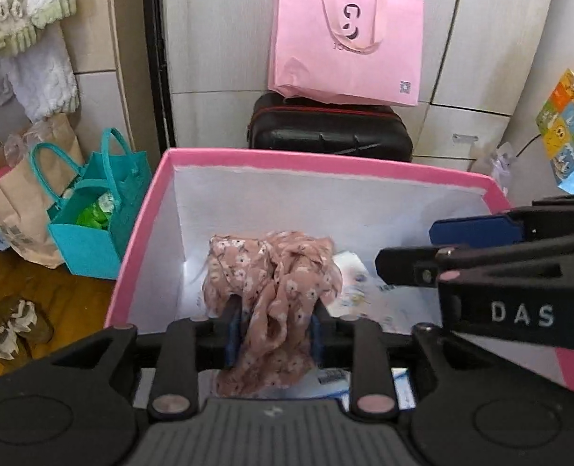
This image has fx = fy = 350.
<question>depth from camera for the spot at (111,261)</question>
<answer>70.6 cm</answer>
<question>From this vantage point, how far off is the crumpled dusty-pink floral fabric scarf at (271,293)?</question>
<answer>13.0 cm</answer>
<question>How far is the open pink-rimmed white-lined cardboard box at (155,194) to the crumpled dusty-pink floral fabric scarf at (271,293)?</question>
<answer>7.5 cm</answer>
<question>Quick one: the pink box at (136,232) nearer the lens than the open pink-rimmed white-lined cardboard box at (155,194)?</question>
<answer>Yes</answer>
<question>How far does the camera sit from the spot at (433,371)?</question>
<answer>7.1 cm</answer>
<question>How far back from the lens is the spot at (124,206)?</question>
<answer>72.1 cm</answer>
